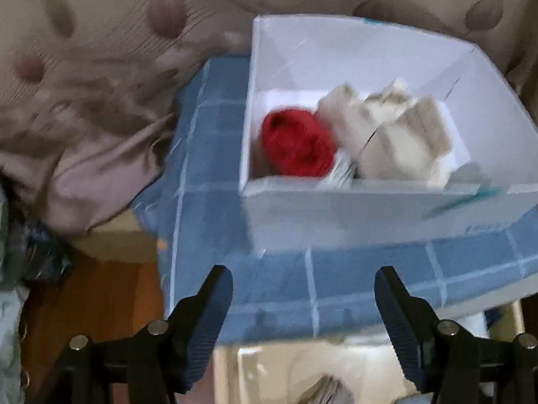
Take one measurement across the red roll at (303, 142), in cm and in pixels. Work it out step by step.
True size ≈ 6.1 cm
Edge pixels: (258, 140), (336, 144)
Size in pixels = √((336 − 258)² + (144 − 140)²) = 78 px
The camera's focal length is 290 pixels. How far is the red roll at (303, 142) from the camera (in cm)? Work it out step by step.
Depth = focal length × true size ÷ size in pixels = 290 × 6.1 ÷ 78 = 22.7 cm
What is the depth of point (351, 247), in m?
0.281
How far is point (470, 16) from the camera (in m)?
0.289
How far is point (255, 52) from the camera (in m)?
0.252
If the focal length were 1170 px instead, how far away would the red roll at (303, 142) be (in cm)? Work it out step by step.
Depth = focal length × true size ÷ size in pixels = 1170 × 6.1 ÷ 78 = 91.5 cm
